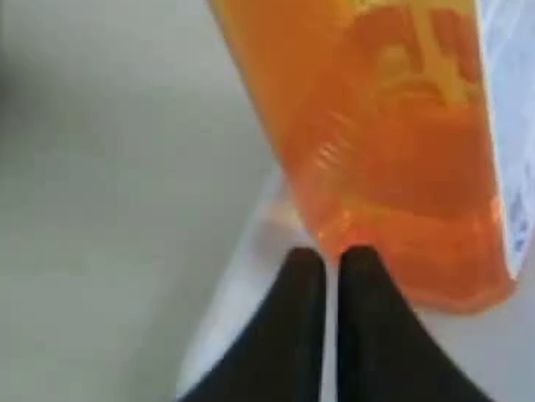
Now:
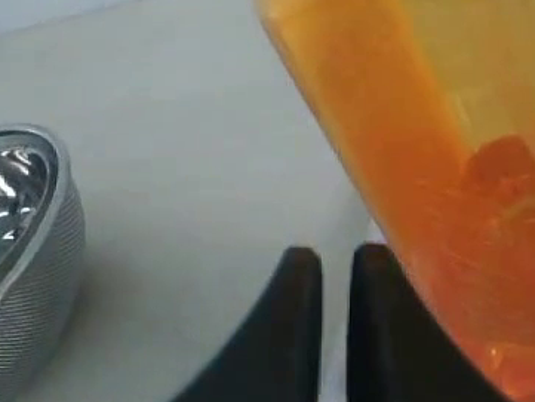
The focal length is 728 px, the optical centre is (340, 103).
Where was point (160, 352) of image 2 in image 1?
[69, 159]
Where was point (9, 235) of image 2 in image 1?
out of view
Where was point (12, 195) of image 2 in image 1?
out of view
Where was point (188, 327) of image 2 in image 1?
[104, 140]
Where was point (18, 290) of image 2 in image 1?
out of view
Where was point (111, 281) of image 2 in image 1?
[23, 77]
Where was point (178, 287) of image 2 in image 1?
[98, 97]
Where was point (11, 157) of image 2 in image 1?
out of view
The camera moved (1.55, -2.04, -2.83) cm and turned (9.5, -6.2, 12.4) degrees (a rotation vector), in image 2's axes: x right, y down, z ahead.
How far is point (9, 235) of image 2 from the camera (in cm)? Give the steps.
Match in image 1: out of view, so can't triangulate
Depth by eye ≈ 42.7 cm
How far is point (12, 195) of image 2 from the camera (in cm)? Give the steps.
Match in image 1: out of view, so can't triangulate
Depth by eye ≈ 43.5 cm
